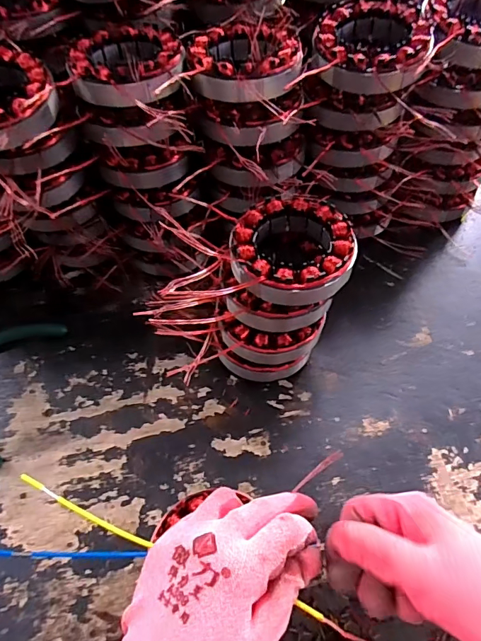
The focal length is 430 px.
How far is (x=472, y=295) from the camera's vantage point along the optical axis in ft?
1.387

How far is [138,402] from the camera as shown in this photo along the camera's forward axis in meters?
0.366

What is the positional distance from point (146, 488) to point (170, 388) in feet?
0.278

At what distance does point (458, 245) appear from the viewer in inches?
18.00

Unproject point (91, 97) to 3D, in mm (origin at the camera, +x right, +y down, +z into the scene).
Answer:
(-109, -164, 313)

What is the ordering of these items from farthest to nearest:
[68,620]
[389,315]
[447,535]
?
[389,315] > [68,620] > [447,535]

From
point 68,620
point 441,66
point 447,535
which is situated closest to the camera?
point 447,535

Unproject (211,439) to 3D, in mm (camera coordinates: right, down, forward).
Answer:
(-23, 96, 346)

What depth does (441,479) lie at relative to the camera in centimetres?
32.7

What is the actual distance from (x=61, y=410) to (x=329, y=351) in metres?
0.241

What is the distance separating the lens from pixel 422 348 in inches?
15.41

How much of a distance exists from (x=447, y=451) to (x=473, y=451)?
0.068 ft

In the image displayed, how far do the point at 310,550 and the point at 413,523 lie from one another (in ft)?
0.204

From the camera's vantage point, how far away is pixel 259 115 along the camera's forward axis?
0.323 m

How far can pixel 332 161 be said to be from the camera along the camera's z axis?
0.379 m

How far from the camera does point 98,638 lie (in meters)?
0.274

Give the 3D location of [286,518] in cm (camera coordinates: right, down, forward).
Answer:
(2.7, 11.5, 24.8)

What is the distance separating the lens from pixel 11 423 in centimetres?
35.5

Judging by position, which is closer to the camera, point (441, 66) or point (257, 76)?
point (257, 76)

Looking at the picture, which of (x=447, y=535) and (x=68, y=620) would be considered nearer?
(x=447, y=535)

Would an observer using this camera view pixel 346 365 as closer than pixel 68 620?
No

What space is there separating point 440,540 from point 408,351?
0.190 metres

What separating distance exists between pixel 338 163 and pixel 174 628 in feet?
1.175
